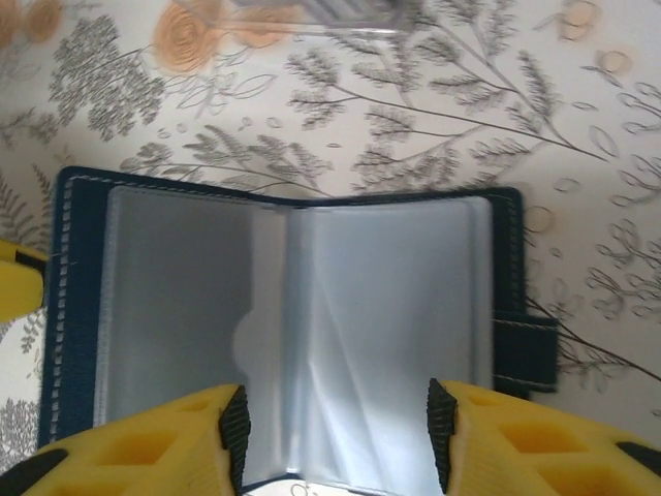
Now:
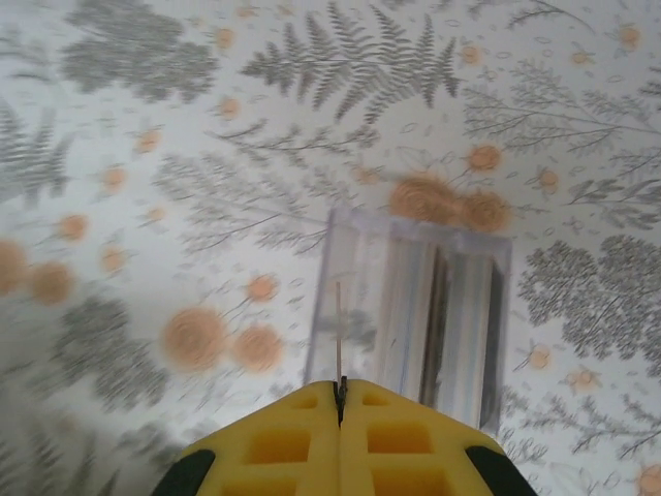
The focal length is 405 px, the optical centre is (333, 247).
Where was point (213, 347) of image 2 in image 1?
[211, 34]
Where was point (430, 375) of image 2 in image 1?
out of view
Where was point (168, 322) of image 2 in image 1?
[160, 21]
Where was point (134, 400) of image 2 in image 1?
[129, 123]
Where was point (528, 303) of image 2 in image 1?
out of view
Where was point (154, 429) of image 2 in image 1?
[152, 151]
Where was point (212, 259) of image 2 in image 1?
out of view
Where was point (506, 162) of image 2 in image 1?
out of view
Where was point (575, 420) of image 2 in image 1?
out of view
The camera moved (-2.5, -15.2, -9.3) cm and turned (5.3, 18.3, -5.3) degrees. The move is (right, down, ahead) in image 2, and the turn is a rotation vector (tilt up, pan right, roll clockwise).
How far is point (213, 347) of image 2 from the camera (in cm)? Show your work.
In image 1: (211, 34)
Lens distortion: small
With the camera's turn undone = (211, 34) rotated by (-5.3, -18.3, 5.3) degrees = (82, 34)
Parallax in y = 34 - 347 = -313 px
Pixels from centre = 34 - 247 = -213 px
Depth = (focal length * move down - pixels from centre * move ahead) / parallax = (405 * (-15.2) - (-213) * (-9.3)) / (-313) = (-6156 - 1980.9) / (-313) = -8136.9 / (-313) = 26.0 cm
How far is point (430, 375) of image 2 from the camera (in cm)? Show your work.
In image 1: out of view, so can't triangulate
Estimated depth: about 25.0 cm
